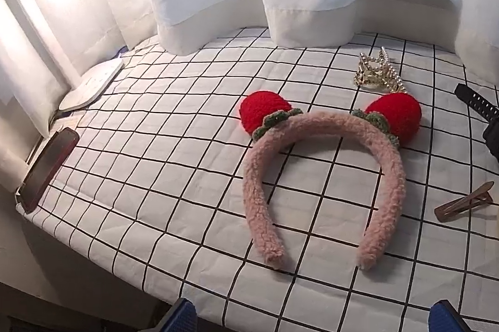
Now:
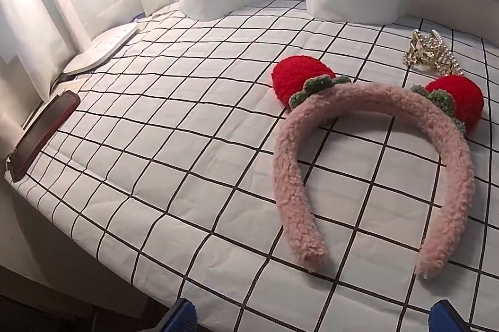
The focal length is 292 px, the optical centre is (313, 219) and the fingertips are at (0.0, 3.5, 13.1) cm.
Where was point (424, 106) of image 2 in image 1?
[362, 127]
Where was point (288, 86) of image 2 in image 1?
[252, 121]
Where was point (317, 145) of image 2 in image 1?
[279, 168]
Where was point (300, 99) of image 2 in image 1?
[260, 133]
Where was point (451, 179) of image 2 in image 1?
[385, 187]
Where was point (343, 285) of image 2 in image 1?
[300, 278]
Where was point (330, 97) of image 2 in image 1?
[285, 128]
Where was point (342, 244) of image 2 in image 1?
[299, 247]
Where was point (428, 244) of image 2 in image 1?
[363, 242]
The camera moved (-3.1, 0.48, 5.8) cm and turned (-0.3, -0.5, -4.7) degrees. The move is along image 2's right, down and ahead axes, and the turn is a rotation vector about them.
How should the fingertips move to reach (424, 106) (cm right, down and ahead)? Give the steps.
Same point in image 1: (362, 127)
Lens distortion: too large to triangulate
Estimated depth: about 20.4 cm
Right of the camera: about 8.7 cm
Down from the camera: about -8.8 cm
Offset = (right, down, depth) - fingertips = (8.7, -8.8, 20.4) - (0.0, 3.5, 13.1) = (8.7, -12.3, 7.3) cm
Between the fingers? no
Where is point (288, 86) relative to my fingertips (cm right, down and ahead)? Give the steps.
Same point in image 1: (252, 121)
Lens distortion: too large to triangulate
Estimated depth: about 22.6 cm
Right of the camera: about -2.0 cm
Down from the camera: about -11.1 cm
Offset = (right, down, depth) - fingertips = (-2.0, -11.1, 22.6) - (0.0, 3.5, 13.1) = (-2.0, -14.6, 9.5) cm
Between the fingers? no
